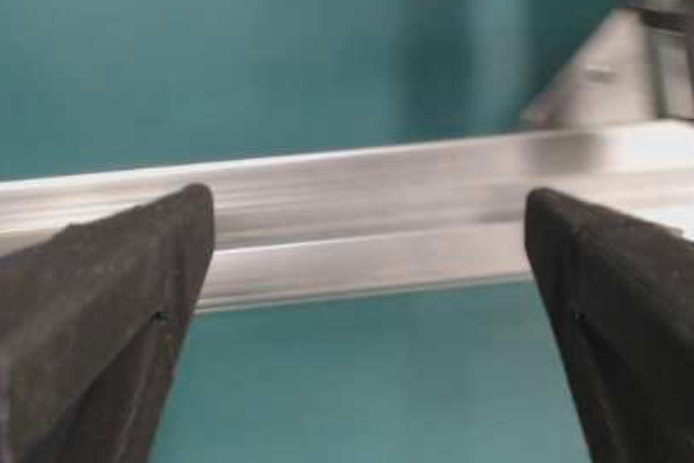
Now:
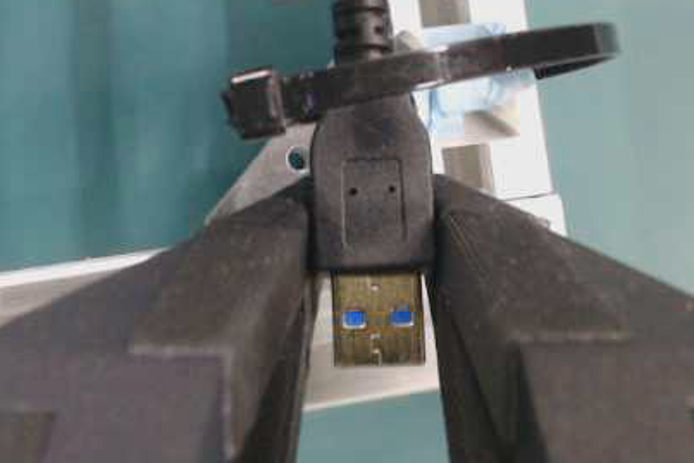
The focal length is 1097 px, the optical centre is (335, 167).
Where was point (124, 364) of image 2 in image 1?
on the gripper
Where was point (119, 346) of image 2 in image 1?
on the gripper
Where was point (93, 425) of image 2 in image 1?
on the gripper
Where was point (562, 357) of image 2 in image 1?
on the gripper
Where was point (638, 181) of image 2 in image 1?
out of view
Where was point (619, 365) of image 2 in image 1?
on the gripper
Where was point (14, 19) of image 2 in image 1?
out of view
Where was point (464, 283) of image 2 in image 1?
on the gripper
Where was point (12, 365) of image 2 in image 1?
on the gripper
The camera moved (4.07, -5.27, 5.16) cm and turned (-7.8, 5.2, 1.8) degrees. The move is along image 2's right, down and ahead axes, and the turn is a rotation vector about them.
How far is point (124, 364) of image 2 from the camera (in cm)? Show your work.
Match in image 1: it moves with the camera, so can't triangulate
Estimated depth ≈ 9.3 cm
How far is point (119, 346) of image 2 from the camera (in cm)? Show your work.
Match in image 1: it moves with the camera, so can't triangulate
Estimated depth ≈ 9.5 cm
